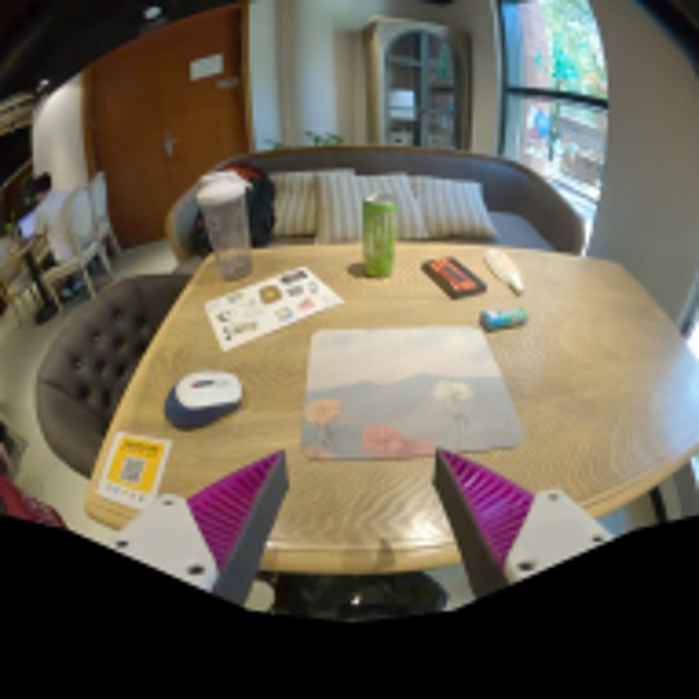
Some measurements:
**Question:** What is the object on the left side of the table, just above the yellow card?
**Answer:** It is a computer mouse with a white top and dark blue sides.

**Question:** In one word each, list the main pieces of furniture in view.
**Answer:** Table, sofa, chairs, cabinet

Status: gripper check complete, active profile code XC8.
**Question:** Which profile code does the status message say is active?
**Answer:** The active profile code is XC8.

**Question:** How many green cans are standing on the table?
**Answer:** Just one

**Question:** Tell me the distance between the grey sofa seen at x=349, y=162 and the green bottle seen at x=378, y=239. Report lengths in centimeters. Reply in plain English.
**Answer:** I get 113.8cm.

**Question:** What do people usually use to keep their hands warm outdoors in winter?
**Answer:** Gloves or mittens

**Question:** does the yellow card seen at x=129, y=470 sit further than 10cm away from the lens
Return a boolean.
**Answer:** True

